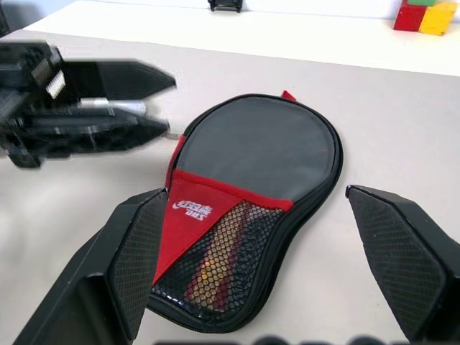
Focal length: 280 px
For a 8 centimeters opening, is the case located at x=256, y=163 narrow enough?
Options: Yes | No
No
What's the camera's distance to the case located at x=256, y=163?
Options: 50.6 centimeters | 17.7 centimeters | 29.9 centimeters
29.9 centimeters
